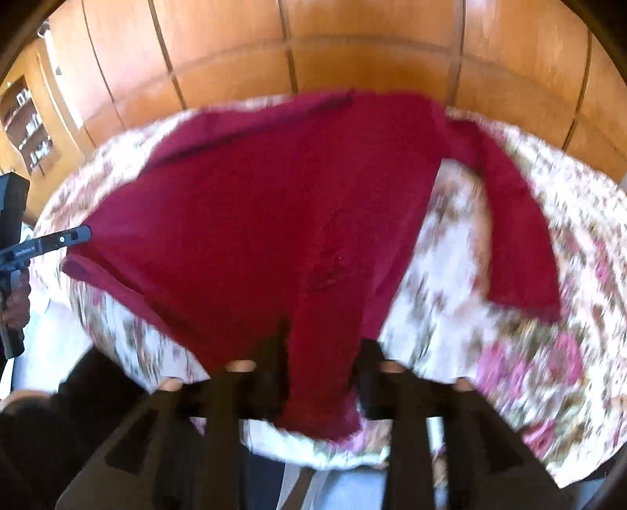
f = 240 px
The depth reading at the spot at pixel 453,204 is 240 millimeters.
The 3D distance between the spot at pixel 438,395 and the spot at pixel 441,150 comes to 310 millimeters.
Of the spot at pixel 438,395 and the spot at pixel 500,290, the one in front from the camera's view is the spot at pixel 438,395.
